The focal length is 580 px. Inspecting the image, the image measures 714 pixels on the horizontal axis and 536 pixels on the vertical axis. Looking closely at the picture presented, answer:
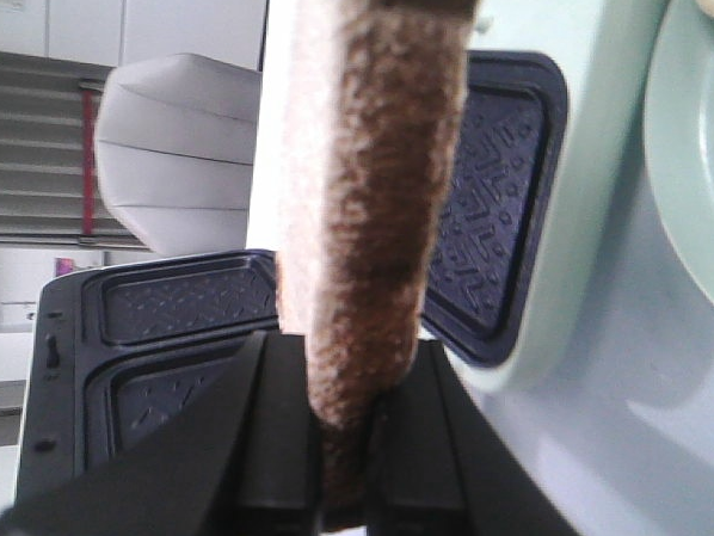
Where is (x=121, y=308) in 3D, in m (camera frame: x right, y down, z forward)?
(-0.143, 0.025, 0.357)

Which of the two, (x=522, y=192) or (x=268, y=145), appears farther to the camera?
(x=268, y=145)

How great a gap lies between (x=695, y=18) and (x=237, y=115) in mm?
1290

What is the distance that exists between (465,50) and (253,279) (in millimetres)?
344

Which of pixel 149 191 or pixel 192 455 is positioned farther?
pixel 149 191

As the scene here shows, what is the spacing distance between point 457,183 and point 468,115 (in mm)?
33

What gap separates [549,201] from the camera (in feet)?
0.760

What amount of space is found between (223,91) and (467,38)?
4.499 feet

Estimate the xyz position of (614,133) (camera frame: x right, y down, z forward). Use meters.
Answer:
(0.101, -0.053, 0.232)

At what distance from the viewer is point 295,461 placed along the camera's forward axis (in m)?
0.083

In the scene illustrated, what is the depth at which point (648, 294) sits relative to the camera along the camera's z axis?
263mm

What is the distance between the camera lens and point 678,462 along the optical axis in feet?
0.824

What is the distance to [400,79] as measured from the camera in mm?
69

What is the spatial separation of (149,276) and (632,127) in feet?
0.992

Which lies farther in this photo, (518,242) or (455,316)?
(455,316)

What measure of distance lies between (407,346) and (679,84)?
19.9 cm

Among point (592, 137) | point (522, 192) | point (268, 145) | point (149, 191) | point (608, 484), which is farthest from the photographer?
point (149, 191)

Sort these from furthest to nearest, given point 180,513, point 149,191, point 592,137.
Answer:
1. point 149,191
2. point 592,137
3. point 180,513

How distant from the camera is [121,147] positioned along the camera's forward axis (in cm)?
142.8

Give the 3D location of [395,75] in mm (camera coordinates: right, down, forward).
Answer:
(5, -23, 69)

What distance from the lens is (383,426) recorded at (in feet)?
0.287

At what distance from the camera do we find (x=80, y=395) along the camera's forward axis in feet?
0.944

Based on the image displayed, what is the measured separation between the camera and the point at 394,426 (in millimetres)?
87
